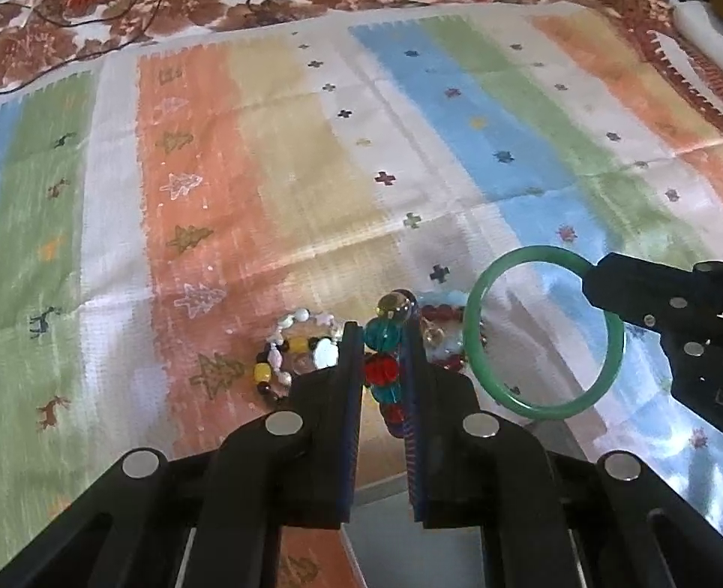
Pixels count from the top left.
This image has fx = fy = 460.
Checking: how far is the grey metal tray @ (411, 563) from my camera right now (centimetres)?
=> From the lens, the grey metal tray @ (411, 563) is about 25.6 centimetres away.
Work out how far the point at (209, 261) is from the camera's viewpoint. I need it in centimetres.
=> From the viewpoint of this photo, the point at (209, 261) is 37.5 centimetres away.
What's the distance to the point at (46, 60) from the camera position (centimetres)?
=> Looking through the camera, the point at (46, 60) is about 53.6 centimetres away.
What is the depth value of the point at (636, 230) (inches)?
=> The point at (636, 230) has a depth from the camera of 16.5 inches.
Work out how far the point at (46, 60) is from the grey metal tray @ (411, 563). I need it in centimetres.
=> The point at (46, 60) and the grey metal tray @ (411, 563) are 79.9 centimetres apart.
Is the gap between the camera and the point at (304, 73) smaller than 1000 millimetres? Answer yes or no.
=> yes
